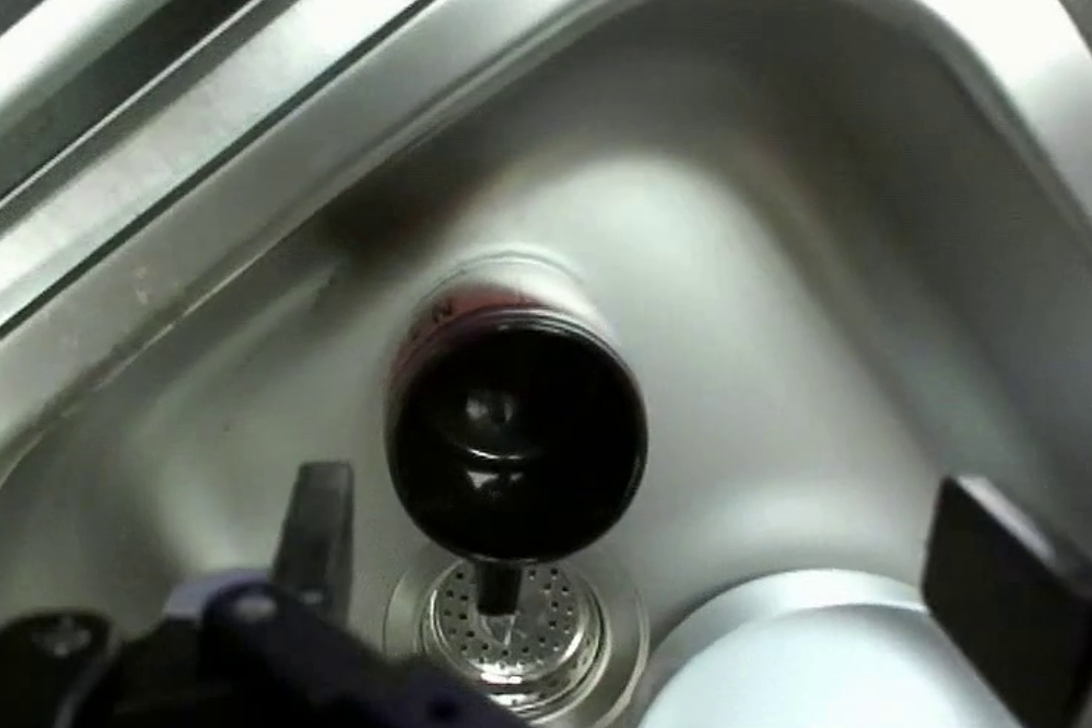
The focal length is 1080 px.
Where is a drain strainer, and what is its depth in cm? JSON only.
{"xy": [529, 650], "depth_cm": 48.5}
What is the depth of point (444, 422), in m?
0.365
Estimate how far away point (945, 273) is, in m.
0.390
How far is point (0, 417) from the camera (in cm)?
32.1
